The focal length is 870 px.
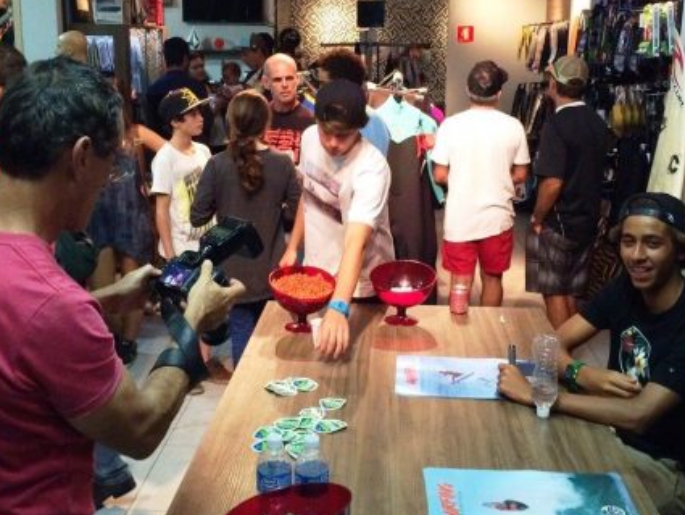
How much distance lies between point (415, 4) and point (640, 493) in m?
10.9

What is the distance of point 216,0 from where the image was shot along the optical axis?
35.1 ft

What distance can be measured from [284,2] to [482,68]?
7.53 meters

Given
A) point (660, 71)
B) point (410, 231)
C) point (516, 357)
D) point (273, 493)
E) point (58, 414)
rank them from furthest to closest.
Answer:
point (660, 71)
point (410, 231)
point (516, 357)
point (273, 493)
point (58, 414)

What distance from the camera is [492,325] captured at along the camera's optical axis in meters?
2.88

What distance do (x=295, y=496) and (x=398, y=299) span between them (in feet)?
3.96

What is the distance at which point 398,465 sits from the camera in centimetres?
189

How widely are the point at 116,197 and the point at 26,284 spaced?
300 centimetres

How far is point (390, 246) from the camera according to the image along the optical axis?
3.20 meters

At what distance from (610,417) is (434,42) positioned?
10.4 m

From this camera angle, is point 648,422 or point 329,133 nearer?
point 648,422

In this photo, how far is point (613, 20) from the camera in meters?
5.84

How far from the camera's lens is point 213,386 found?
4416 mm

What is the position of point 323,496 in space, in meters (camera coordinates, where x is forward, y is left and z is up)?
(1.62, 0.04, -0.45)

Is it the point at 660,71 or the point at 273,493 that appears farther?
the point at 660,71

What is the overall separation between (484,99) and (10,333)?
3609 millimetres

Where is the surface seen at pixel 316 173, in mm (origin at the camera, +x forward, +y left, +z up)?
(3038, 91, 294)

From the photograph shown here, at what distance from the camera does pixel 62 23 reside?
236 inches

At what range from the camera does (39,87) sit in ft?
4.27

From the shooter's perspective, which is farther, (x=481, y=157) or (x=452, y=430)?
(x=481, y=157)

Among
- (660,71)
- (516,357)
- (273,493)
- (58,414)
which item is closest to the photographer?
(58,414)

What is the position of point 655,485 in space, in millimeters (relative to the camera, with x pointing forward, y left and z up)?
(2212, -796, -579)

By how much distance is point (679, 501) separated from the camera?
2222 millimetres
